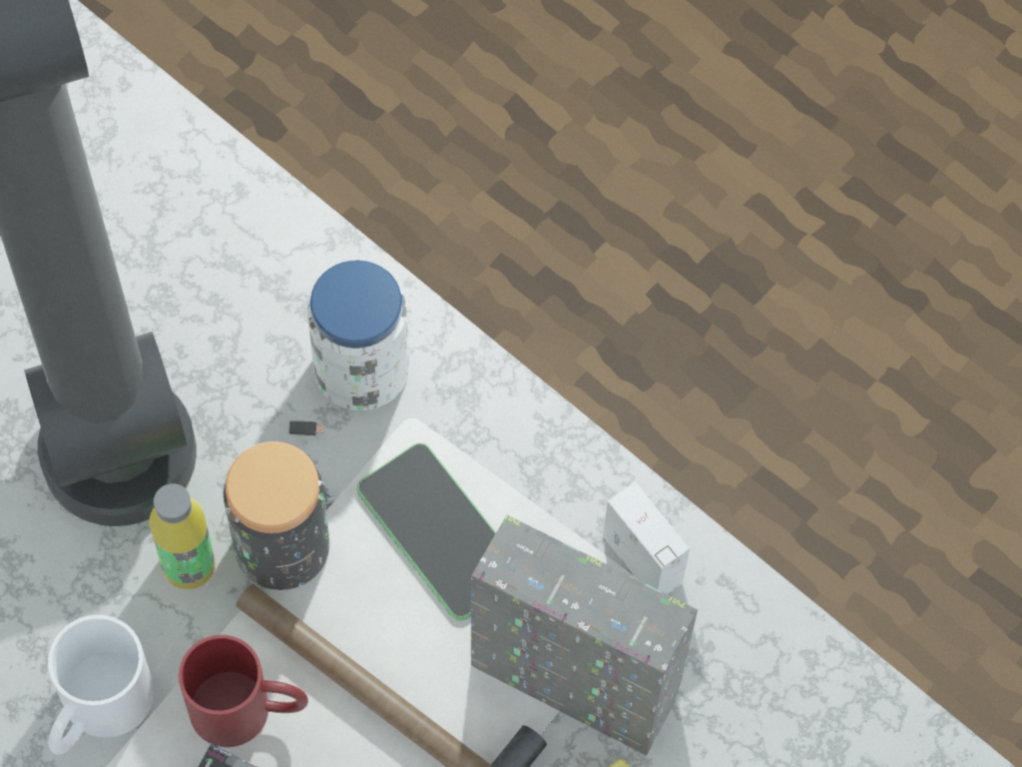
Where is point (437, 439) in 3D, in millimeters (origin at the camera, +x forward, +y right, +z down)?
(2474, -65, 50)

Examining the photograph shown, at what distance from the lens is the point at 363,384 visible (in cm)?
242.9

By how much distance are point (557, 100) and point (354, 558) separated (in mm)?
1245

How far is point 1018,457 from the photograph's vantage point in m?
3.357

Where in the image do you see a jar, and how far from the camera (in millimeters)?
(276,515), 2284 millimeters

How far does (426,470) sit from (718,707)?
328 millimetres

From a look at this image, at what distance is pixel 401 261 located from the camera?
3450mm

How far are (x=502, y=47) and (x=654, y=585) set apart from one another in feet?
4.382

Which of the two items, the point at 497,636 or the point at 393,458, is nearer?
the point at 497,636

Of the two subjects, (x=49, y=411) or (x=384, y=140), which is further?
(x=384, y=140)

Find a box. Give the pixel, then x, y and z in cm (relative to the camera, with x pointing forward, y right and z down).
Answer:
[645, 540], at (235.0, 11.3, 13.2)

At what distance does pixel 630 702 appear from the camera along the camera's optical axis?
2.258 metres

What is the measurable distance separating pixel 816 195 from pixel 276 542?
4.508ft

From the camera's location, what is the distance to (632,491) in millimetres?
2368

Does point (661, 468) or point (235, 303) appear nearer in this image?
point (235, 303)

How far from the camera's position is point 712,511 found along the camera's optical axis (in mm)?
3322

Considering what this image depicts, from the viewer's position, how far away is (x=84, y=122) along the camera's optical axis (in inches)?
102.38

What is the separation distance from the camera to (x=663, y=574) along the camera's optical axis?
2.359 meters

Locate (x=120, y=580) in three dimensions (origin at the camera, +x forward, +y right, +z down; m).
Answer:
(2.419, -0.338, 0.170)
